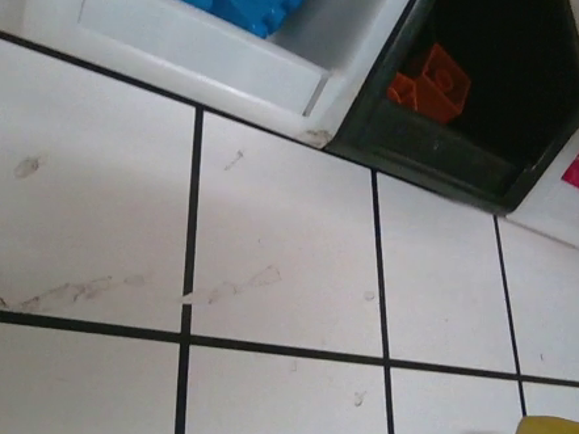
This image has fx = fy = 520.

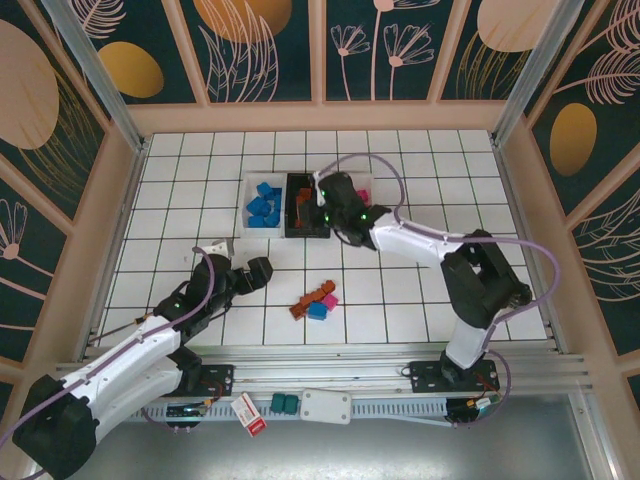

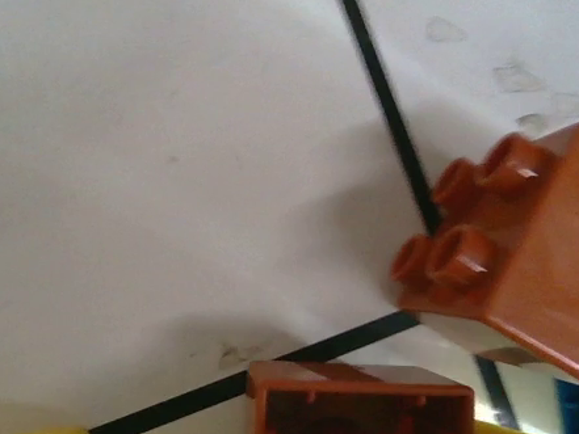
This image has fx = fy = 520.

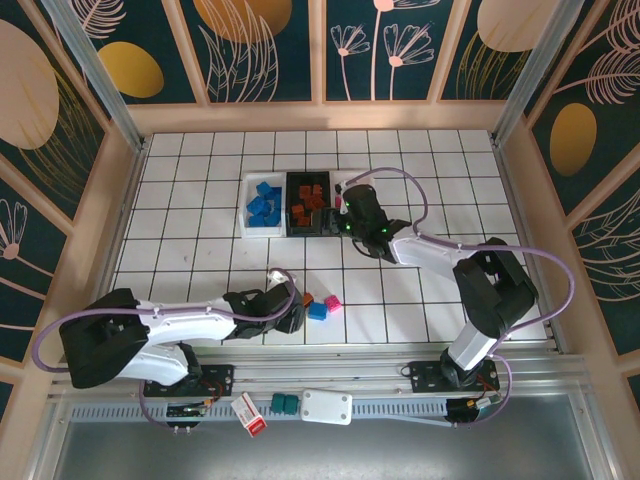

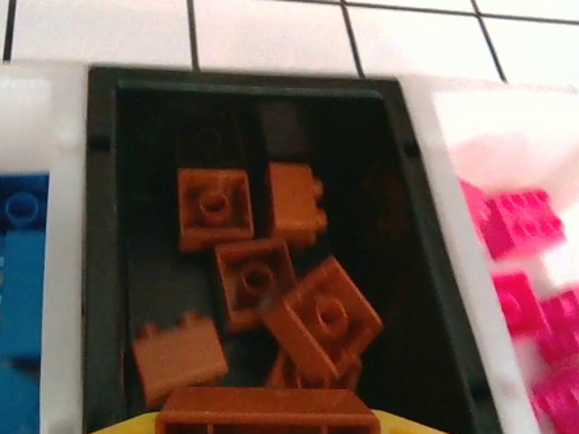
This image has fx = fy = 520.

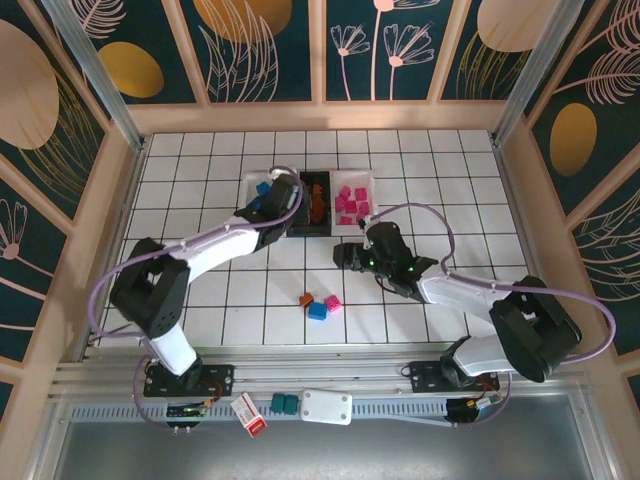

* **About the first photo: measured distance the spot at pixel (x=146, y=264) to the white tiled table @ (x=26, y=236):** 4.2 centimeters
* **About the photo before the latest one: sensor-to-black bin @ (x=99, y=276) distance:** 14.5 centimeters
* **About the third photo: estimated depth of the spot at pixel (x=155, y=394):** 9.0 centimeters
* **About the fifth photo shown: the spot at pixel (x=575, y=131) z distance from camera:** 23.7 centimeters
